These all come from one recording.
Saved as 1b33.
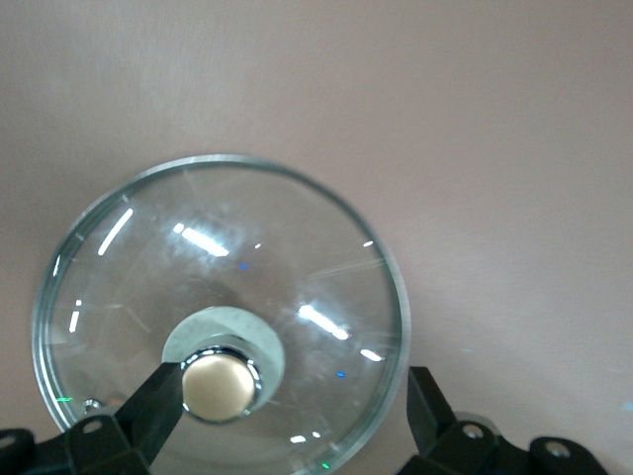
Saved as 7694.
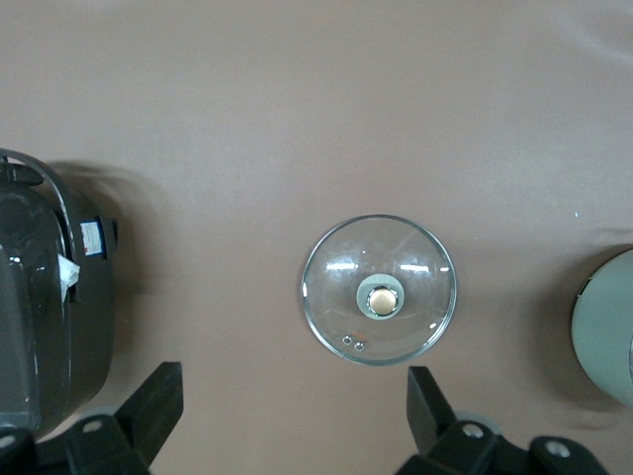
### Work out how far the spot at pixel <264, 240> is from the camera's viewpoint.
23.8 in

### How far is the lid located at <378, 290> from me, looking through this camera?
21.4 in

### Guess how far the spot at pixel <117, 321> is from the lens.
24.6 in

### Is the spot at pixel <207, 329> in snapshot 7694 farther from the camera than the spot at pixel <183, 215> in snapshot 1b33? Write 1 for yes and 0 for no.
1

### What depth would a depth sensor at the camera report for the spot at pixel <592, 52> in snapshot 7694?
22.0 in

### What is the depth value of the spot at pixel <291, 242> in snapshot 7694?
23.7 in

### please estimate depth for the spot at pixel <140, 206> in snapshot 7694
23.9 in

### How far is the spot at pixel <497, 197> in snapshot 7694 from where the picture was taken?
22.9 in

